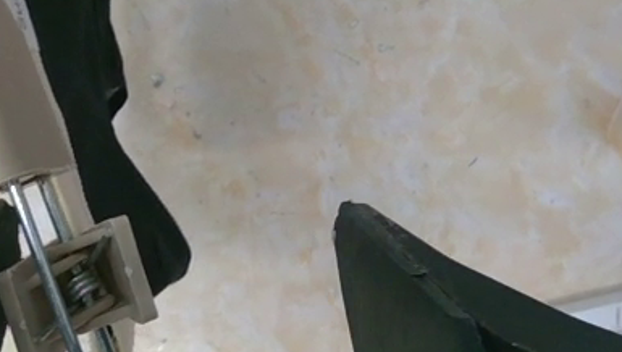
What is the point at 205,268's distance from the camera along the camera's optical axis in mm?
442

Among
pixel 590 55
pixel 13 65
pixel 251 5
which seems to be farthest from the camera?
pixel 590 55

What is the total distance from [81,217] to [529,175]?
0.378 meters

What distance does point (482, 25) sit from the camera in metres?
0.464

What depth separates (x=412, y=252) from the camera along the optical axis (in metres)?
0.117

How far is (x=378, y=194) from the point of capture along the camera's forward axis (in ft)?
1.501

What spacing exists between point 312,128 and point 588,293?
20.4 cm

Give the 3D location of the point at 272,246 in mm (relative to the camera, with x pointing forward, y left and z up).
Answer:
(448, 26, -44)

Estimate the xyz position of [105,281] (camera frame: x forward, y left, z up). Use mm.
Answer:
(138, 41, -21)

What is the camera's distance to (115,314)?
135 mm

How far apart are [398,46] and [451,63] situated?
0.118ft

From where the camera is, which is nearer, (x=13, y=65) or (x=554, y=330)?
(x=554, y=330)

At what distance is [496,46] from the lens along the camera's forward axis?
46.6 centimetres

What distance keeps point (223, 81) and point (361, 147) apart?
0.097 metres

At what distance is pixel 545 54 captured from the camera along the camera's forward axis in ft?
1.545

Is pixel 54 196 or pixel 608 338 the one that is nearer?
pixel 608 338

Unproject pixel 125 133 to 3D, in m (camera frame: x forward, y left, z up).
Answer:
(0.430, 0.118, 0.027)

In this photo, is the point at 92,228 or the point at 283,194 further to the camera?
the point at 283,194

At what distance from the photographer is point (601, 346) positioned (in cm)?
8.2

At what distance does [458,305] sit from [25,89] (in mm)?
88

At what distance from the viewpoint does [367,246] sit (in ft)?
0.426

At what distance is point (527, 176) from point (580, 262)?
6.4 centimetres

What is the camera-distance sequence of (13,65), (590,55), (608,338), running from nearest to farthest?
(608,338) → (13,65) → (590,55)
